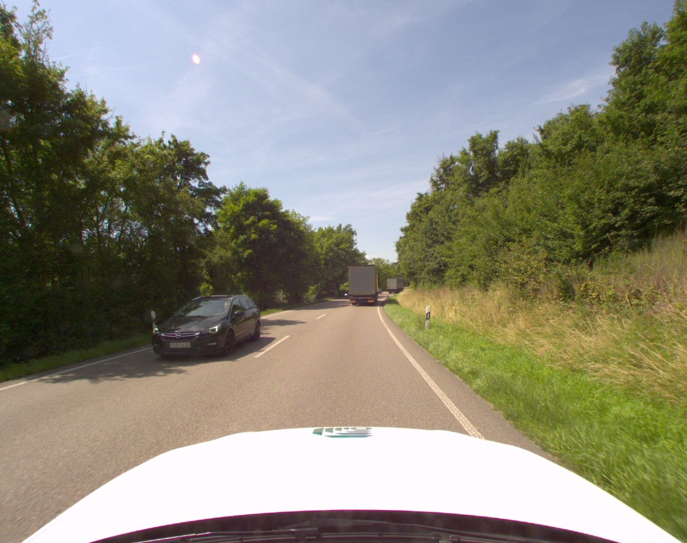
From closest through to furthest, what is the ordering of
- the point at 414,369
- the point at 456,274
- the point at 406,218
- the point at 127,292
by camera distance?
the point at 414,369 < the point at 127,292 < the point at 456,274 < the point at 406,218

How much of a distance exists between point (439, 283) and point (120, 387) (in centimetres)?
2889

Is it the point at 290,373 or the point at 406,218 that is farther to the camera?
the point at 406,218

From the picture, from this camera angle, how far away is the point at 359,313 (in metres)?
25.0

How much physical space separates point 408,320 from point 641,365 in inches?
405

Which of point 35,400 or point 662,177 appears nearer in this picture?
point 35,400

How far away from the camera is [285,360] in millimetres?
8010

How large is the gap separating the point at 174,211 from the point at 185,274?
498 centimetres

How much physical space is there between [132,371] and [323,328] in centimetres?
858

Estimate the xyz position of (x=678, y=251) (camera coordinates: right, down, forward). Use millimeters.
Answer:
(8545, -488, 9432)

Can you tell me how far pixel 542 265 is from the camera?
12207 millimetres

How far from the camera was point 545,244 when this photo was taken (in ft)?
43.3

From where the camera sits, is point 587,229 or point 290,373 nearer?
point 290,373

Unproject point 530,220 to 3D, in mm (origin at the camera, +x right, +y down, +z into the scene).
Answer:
(6574, -1745, 12951)

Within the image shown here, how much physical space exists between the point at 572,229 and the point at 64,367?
15.1 meters

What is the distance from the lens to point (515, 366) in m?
5.99

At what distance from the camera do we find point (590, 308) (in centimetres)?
891

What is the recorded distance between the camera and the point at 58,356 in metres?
8.32

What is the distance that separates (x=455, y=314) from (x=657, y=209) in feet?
23.1

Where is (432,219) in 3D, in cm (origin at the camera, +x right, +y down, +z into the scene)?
(811, -466, 3376)

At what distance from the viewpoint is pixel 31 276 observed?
10128 millimetres

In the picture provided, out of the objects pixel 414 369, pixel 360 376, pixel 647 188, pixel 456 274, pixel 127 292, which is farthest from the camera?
pixel 456 274

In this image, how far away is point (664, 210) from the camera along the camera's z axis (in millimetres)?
11099
